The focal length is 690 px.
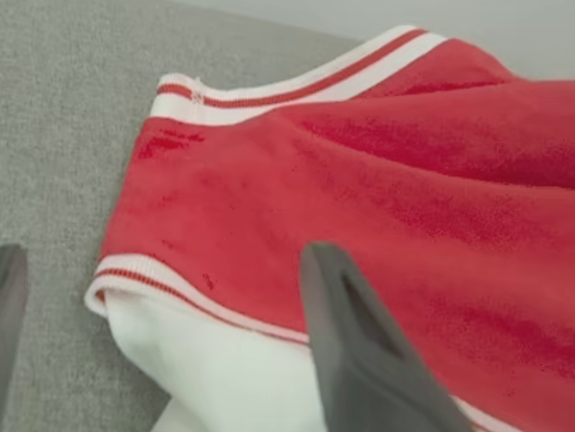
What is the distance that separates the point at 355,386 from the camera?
0.087 metres

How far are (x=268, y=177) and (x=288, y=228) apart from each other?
18mm

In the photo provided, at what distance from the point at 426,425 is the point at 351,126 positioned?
15.7 cm

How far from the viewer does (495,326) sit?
0.684 feet

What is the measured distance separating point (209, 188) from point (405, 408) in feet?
0.440

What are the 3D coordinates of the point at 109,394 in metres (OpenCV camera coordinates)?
(-0.042, 0.043, 0.157)

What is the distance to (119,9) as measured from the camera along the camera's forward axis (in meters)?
0.322

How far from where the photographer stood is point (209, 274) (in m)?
0.183

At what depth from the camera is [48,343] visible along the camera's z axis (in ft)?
0.527

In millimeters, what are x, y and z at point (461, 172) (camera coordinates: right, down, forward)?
(55, -14, 234)

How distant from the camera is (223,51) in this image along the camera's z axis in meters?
0.318

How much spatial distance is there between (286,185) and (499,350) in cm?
7.7

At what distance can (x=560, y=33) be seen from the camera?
61.3 cm

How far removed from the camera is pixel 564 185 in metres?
0.244

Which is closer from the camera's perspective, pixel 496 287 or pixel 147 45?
pixel 496 287

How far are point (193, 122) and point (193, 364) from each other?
99mm

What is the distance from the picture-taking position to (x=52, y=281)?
0.175m

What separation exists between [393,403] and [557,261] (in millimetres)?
166

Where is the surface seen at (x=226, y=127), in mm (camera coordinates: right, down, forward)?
(-20, -29, 224)
